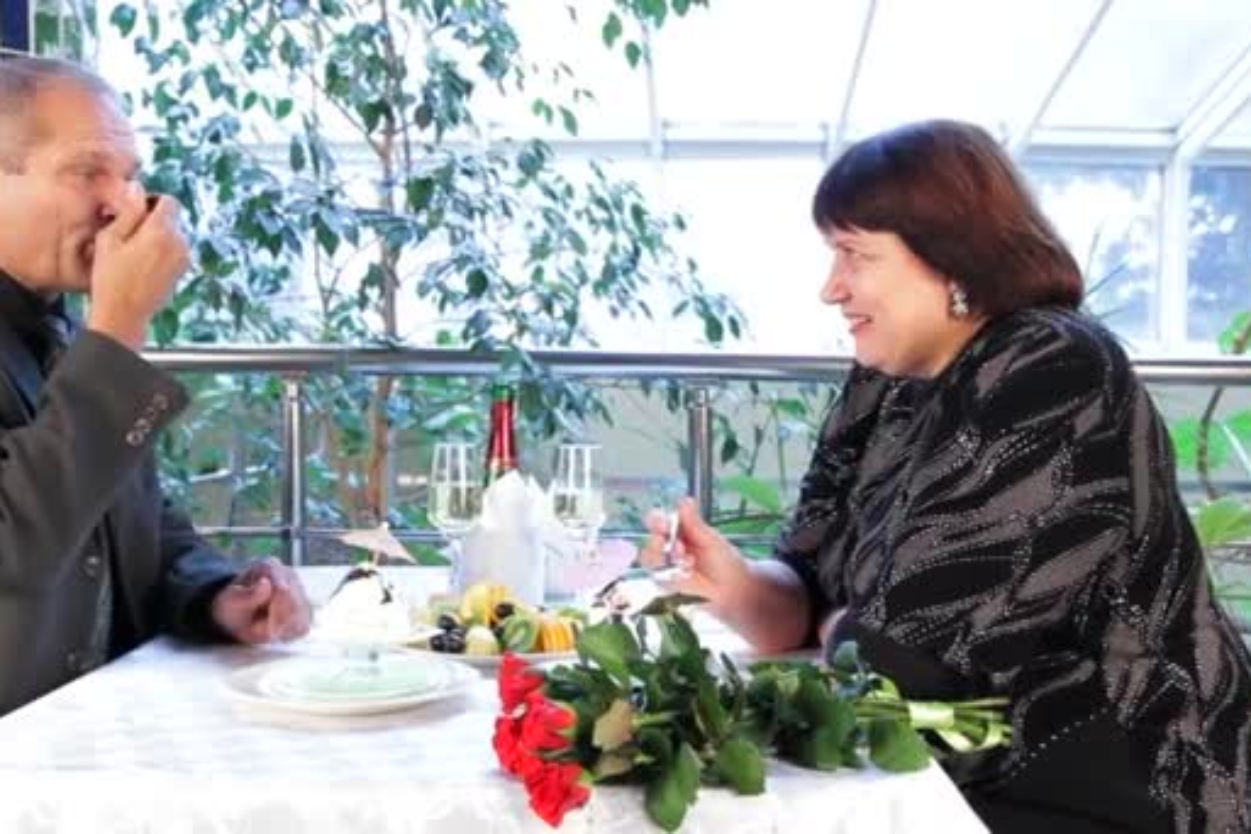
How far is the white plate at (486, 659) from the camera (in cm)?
151.0
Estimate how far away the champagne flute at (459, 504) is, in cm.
167.9
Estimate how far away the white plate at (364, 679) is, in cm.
134.7
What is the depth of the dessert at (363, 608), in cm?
136.5
